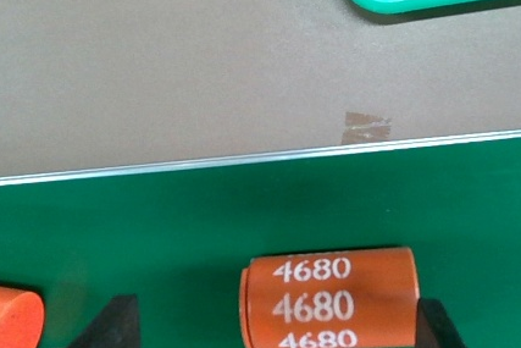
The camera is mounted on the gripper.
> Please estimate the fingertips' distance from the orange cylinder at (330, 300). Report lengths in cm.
5.3 cm, roughly.
